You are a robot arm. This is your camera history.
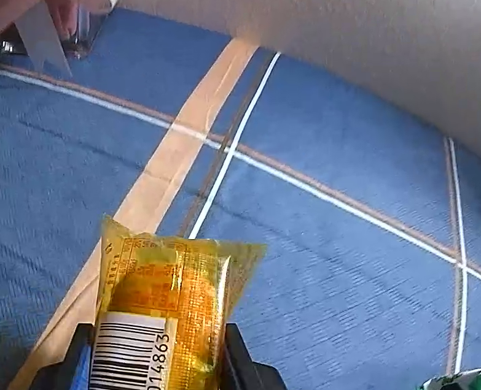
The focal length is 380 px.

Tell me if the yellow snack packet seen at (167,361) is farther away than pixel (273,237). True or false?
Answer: false
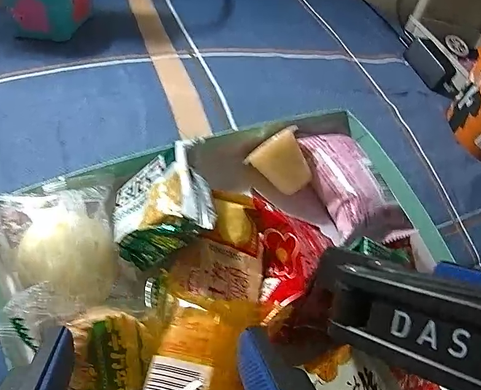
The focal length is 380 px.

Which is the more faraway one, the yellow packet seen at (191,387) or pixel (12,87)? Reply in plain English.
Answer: pixel (12,87)
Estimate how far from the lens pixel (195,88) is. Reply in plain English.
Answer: I'd say 32.3 cm.
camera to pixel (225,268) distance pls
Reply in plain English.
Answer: Approximately 20.0 cm.
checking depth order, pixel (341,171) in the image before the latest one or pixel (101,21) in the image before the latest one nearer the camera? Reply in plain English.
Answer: Pixel (341,171) in the image before the latest one, I think.
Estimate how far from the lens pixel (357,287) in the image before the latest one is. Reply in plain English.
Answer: The depth is 22.2 cm.
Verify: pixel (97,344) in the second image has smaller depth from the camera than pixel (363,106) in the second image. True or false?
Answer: true
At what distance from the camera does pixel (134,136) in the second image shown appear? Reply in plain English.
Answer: 27.7 cm from the camera.
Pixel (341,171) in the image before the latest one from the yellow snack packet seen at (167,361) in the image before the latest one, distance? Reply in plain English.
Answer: Estimated: 21.5 cm.
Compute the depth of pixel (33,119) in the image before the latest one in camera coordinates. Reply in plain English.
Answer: Somewhere near 23.7 cm.
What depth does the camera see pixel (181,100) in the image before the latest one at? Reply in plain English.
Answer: The camera is 28.0 cm from pixel (181,100) in the image before the latest one.
